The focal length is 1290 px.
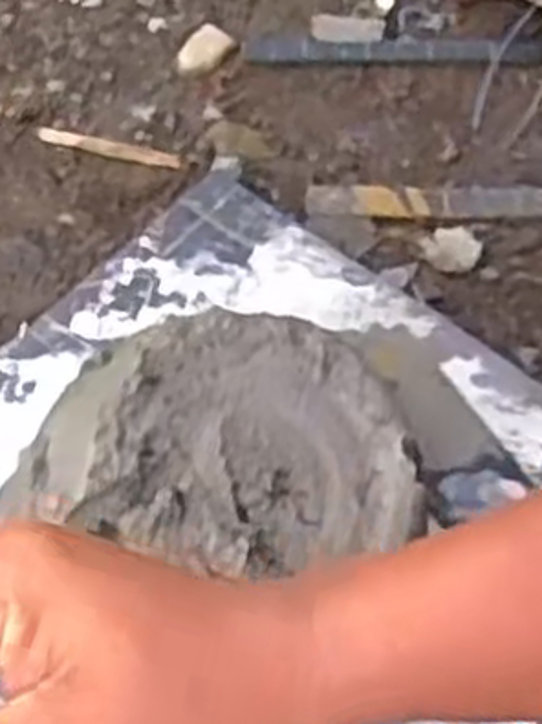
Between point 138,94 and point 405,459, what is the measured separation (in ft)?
1.444

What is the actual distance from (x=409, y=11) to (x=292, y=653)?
82.3 centimetres

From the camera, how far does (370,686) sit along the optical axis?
375 millimetres

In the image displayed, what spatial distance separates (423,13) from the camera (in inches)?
43.08

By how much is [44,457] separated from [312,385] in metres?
0.153

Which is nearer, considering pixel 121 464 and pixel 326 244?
pixel 121 464

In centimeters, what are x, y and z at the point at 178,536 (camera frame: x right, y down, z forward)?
(-4.9, 8.9, 69.1)

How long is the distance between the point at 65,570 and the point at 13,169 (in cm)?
67.8

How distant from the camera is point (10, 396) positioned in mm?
846

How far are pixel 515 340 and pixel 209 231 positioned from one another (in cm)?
23.0

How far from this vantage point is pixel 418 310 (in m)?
0.906

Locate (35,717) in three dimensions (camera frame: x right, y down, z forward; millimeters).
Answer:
(-60, 89, 342)

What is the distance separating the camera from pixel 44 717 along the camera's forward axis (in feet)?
1.124

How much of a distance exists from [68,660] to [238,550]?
0.334m

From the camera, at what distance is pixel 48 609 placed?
35.0 centimetres

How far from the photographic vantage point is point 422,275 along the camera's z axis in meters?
0.942

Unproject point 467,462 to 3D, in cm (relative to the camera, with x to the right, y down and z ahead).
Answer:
(12.4, 6.2, 83.8)

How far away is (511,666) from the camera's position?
38.4 centimetres

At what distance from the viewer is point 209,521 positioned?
682 mm
